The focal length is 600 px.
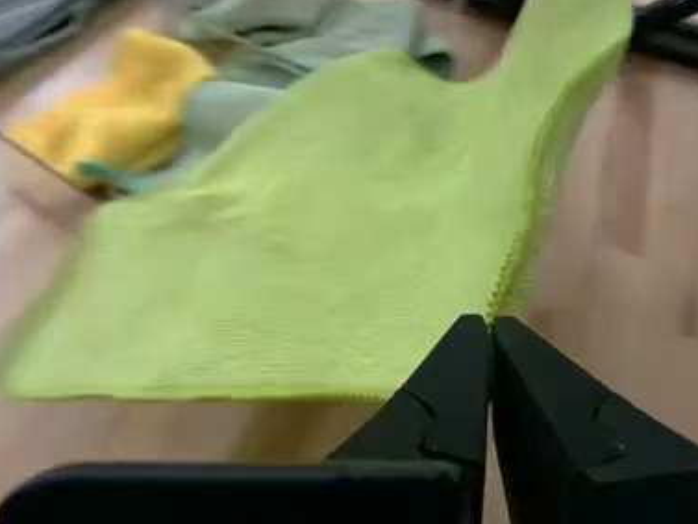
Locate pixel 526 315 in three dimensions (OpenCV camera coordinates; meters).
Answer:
(0.124, 0.038, 0.407)

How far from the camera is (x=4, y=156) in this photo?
48.3 cm

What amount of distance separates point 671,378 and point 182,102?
39.3cm

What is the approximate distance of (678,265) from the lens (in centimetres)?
43.8

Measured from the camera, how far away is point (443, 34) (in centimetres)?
62.4

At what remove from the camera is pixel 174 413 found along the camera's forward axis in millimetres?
361

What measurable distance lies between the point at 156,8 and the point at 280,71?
20.0cm

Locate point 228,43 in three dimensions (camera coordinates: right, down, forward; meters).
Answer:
(-0.104, -0.194, 0.546)

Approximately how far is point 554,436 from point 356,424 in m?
0.307

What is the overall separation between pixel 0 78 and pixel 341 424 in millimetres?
415

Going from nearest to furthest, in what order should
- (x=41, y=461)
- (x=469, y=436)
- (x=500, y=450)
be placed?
(x=469, y=436) → (x=500, y=450) → (x=41, y=461)

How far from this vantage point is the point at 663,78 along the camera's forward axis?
59.8cm

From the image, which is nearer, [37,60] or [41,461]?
[41,461]

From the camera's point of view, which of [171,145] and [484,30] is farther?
[484,30]

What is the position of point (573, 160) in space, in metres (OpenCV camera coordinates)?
(0.200, -0.091, 0.509)

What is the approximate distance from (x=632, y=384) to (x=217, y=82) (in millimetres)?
352

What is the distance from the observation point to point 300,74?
496 mm

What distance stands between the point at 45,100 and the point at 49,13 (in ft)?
0.401

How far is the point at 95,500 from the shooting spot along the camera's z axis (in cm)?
3.7

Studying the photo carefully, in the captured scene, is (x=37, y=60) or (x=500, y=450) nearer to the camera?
(x=500, y=450)

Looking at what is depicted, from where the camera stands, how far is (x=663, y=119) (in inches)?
21.79

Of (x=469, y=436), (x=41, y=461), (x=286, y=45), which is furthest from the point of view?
(x=286, y=45)

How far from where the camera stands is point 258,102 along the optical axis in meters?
0.417
